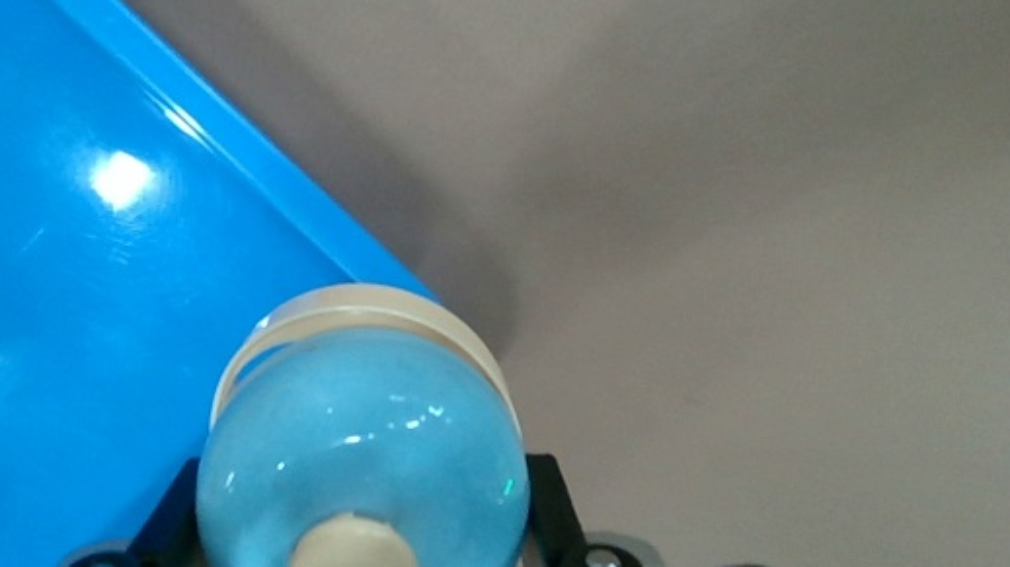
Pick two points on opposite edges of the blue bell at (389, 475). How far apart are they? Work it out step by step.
Physical size ~ 5.5 cm
Opposite edges: (199, 475), (527, 475)
Size in the image = 527 - 199 = 328 px
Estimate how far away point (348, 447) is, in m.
0.114
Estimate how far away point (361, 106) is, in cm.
24.3
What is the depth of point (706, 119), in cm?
23.5
